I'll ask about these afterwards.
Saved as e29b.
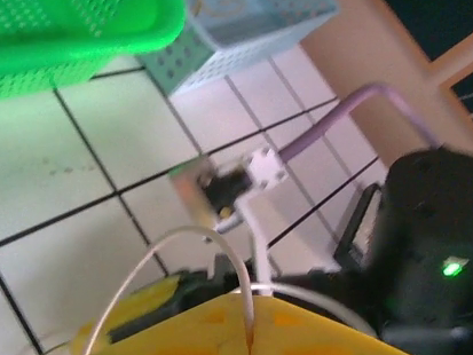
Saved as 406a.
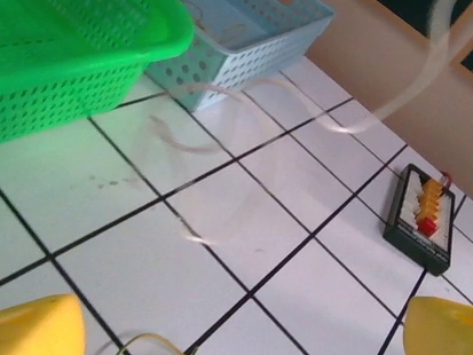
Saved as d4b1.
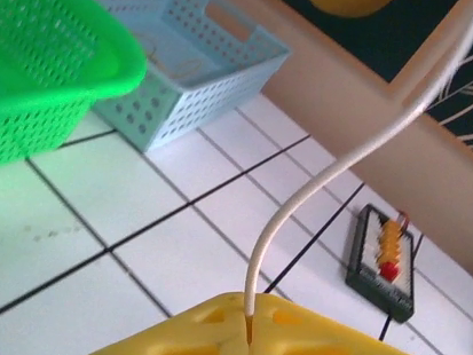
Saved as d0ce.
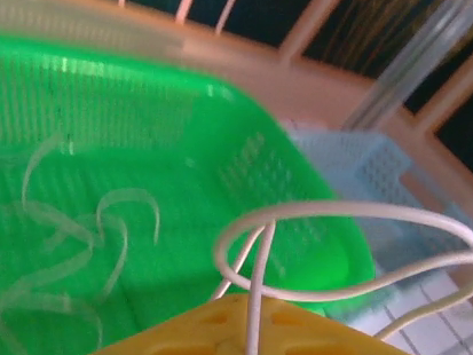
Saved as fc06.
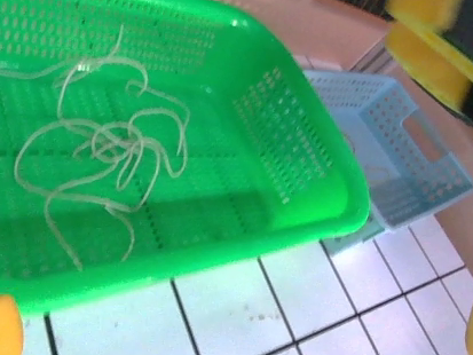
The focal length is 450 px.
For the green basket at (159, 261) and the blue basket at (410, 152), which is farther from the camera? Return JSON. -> {"value": "blue basket"}
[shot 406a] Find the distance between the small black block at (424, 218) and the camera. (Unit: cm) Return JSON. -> {"value_cm": 47}
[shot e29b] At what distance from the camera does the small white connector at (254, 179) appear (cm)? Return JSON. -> {"value_cm": 22}
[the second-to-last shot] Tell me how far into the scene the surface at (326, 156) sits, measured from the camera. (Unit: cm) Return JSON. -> {"value_cm": 61}
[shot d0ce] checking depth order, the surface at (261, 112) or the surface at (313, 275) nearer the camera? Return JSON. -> {"value": "surface at (313, 275)"}
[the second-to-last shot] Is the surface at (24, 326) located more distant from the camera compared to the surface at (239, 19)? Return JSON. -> {"value": false}
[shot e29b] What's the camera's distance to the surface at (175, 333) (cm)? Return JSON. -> {"value_cm": 8}
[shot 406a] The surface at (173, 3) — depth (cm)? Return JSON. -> {"value_cm": 37}
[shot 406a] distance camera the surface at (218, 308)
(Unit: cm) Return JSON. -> {"value_cm": 32}
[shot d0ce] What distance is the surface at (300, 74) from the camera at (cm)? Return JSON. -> {"value_cm": 66}
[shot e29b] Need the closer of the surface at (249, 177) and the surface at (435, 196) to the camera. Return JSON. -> {"value": "surface at (435, 196)"}
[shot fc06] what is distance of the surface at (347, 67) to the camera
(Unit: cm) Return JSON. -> {"value_cm": 83}
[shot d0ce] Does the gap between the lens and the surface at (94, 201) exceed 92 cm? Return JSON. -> {"value": false}
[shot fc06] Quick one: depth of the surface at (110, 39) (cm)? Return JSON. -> {"value_cm": 41}
